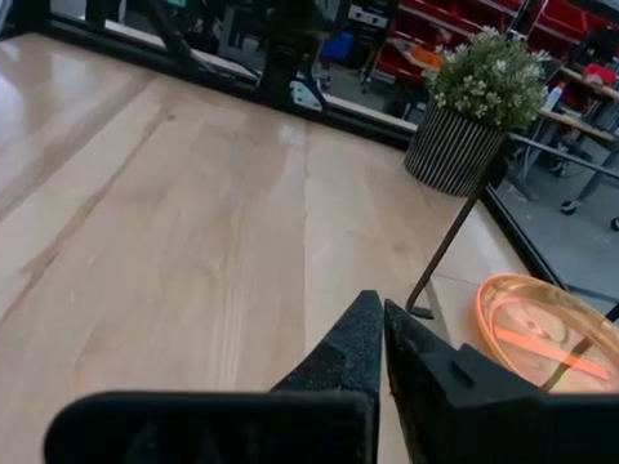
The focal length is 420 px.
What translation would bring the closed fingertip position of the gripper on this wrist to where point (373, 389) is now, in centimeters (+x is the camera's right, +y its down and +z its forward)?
(-0.8, 0.4, -4.7)

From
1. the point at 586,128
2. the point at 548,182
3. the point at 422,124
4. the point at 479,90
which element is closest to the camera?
the point at 479,90

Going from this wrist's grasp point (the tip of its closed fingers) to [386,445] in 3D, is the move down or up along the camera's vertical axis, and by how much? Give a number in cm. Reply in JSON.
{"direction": "down", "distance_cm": 11.9}

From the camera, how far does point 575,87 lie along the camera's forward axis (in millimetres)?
3457

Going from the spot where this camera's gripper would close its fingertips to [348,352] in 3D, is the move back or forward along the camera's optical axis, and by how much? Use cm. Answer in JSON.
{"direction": "back", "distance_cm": 3.8}

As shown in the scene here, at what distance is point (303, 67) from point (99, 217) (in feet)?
1.461

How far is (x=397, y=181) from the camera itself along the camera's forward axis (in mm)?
625

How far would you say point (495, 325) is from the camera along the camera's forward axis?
0.316 meters

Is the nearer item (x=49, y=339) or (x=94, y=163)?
(x=49, y=339)

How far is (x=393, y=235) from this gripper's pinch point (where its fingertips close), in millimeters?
391

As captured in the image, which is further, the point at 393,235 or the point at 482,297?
the point at 393,235

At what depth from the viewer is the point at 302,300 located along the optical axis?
35.1 centimetres

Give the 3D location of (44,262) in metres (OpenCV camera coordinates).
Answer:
(-0.185, 0.021, 0.302)

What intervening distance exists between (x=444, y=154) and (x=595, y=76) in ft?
12.104

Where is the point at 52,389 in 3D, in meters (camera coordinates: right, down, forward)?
(-0.140, 0.087, 0.234)

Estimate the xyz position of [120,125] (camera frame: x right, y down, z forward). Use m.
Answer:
(-0.217, -0.122, 0.493)

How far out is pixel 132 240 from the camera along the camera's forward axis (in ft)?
1.137

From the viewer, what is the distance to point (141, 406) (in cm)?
3.7

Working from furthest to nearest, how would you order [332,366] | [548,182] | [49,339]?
[548,182] > [49,339] > [332,366]

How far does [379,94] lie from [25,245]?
12.904ft

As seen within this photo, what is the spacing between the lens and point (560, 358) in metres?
0.305

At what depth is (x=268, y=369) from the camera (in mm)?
286

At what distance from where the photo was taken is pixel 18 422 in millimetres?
217

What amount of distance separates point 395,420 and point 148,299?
0.633 feet

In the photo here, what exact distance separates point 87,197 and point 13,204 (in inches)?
2.05

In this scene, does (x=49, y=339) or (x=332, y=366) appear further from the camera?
(x=49, y=339)

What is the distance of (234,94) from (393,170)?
11.29 inches
